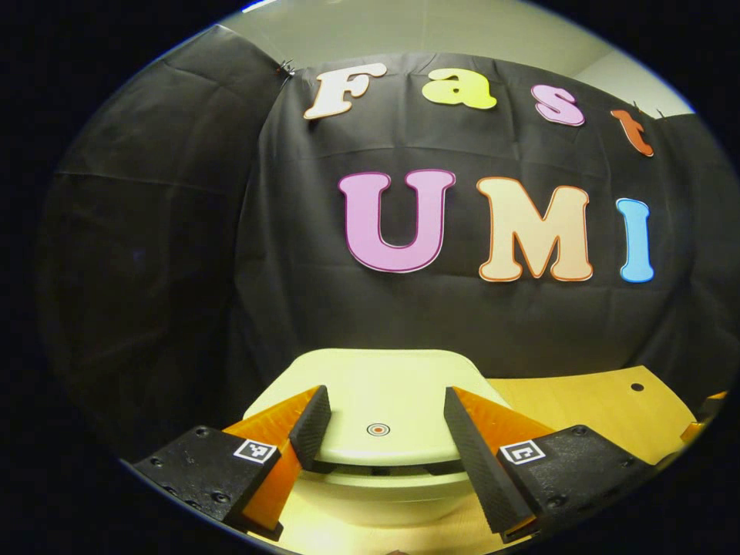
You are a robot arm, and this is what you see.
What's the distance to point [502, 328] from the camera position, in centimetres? 56
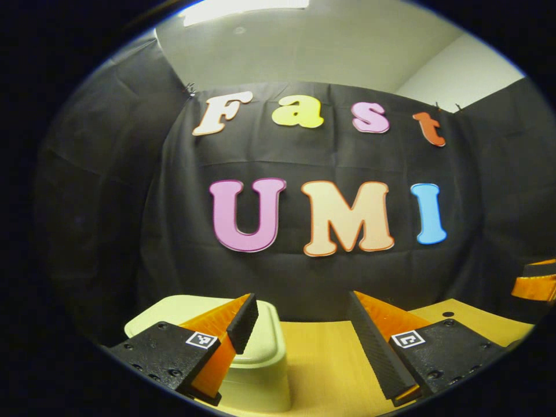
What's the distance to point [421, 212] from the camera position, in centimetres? 56
